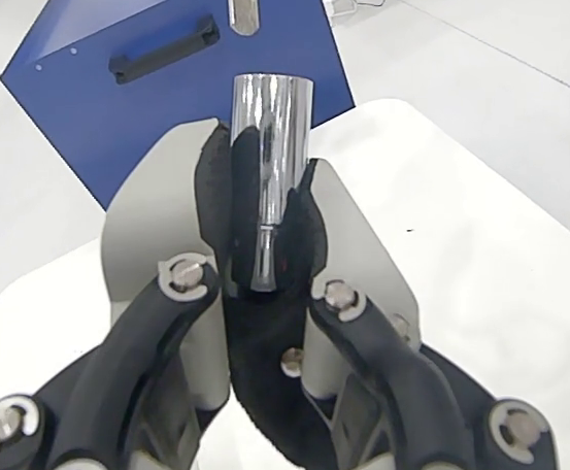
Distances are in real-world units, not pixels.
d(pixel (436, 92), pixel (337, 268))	1719 millimetres.
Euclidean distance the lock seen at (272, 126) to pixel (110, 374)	66 millimetres.
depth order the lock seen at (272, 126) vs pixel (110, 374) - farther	The lock seen at (272, 126).
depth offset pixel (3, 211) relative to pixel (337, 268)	1940 millimetres.
